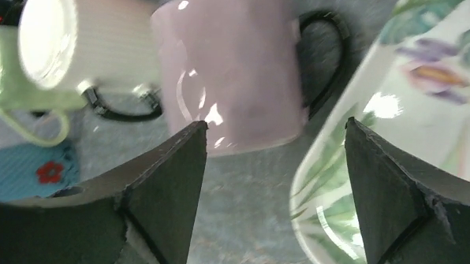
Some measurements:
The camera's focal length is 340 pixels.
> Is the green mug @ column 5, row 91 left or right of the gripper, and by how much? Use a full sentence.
To line the gripper up with the green mug @ column 5, row 91, it needs to move 25.9 cm to the left.
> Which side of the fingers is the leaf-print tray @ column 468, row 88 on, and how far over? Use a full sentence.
Compared with the fingertips, the leaf-print tray @ column 468, row 88 sits off to the side by 10.2 cm to the right.
